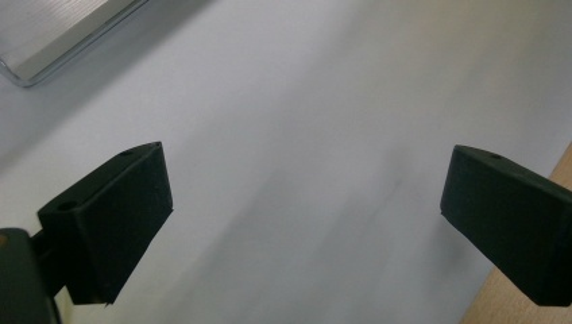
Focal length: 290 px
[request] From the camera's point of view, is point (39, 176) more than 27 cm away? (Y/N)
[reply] N
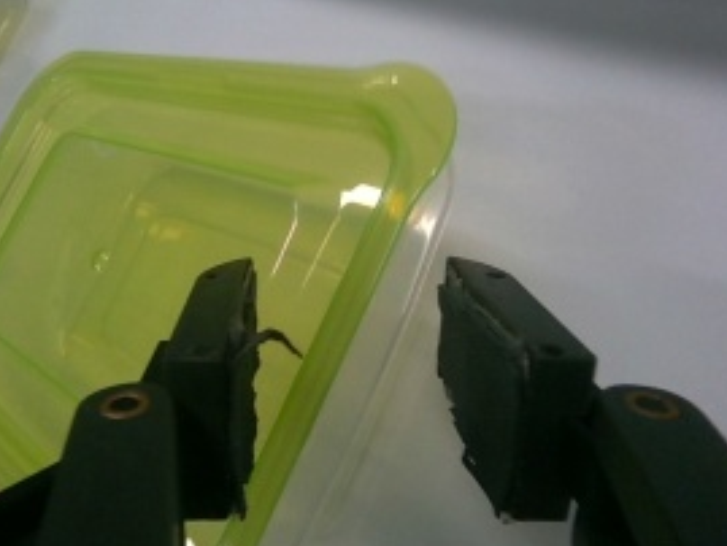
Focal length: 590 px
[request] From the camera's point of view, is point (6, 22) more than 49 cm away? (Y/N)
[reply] N
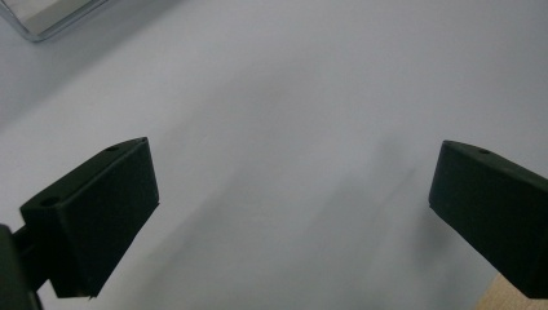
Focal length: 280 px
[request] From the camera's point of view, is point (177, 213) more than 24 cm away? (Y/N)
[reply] N
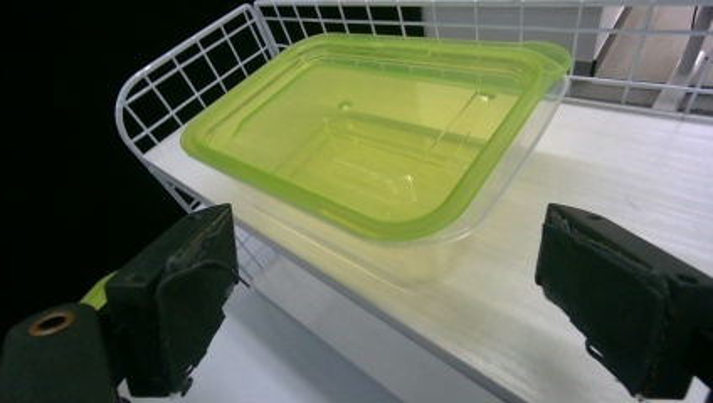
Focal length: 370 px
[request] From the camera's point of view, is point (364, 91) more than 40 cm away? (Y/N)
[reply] N
